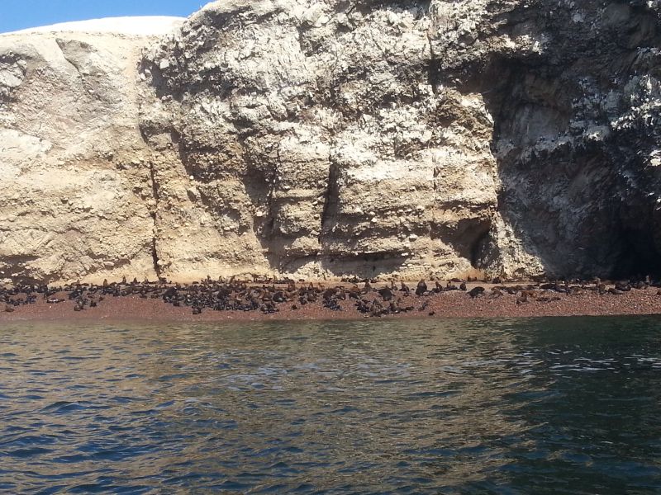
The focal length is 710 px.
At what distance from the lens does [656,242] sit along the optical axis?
2511cm

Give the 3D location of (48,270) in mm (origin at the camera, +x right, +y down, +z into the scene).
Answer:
(-11984, 965, 30016)

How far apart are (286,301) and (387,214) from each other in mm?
7251

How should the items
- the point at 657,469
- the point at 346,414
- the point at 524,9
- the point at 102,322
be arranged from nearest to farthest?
the point at 657,469 < the point at 346,414 < the point at 102,322 < the point at 524,9

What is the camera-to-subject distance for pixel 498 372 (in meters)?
12.9

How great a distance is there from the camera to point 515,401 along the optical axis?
10891 mm

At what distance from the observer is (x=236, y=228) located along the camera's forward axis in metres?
31.2

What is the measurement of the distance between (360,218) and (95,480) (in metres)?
21.8

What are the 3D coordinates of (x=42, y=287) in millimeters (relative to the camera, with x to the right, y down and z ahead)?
(-11555, 1608, 28359)

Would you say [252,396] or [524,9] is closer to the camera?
[252,396]

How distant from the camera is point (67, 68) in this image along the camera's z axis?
107 ft

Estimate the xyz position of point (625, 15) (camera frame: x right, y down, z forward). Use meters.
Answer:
(10.83, -8.53, 25.92)

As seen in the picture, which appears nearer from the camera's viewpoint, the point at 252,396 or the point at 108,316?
the point at 252,396

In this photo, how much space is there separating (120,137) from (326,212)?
1007 centimetres

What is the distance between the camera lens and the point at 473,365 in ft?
44.7

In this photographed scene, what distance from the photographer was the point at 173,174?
31922 mm

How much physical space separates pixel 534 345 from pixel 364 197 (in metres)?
14.2

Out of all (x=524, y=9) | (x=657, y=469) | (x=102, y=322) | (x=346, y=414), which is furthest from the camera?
(x=524, y=9)

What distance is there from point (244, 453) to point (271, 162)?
2237 cm

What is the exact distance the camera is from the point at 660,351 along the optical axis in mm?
14500

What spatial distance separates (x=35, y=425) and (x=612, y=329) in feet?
44.8

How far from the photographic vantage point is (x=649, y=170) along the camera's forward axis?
2441 centimetres

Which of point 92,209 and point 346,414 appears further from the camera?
point 92,209
